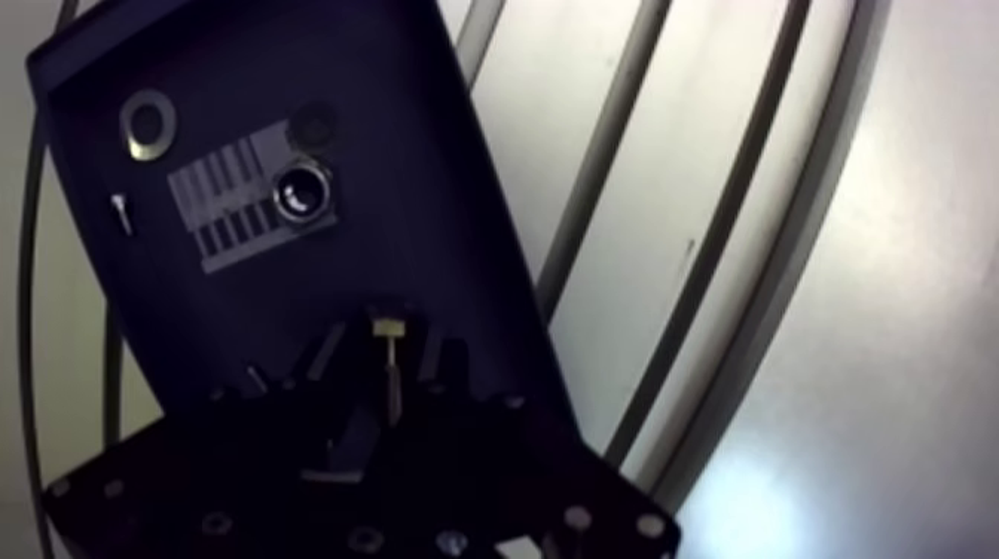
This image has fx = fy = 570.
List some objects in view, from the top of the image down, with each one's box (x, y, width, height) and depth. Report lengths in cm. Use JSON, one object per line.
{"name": "dark blue tray", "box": [28, 0, 544, 421], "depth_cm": 17.4}
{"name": "metal washer", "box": [119, 89, 58, 73], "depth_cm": 15.6}
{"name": "small silver screw", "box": [110, 193, 24, 43], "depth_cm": 15.7}
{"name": "small silver screw", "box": [563, 505, 29, 27], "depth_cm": 9.4}
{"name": "small silver screw", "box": [201, 511, 32, 26], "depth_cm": 8.2}
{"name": "small silver screw", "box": [636, 514, 30, 24], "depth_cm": 9.2}

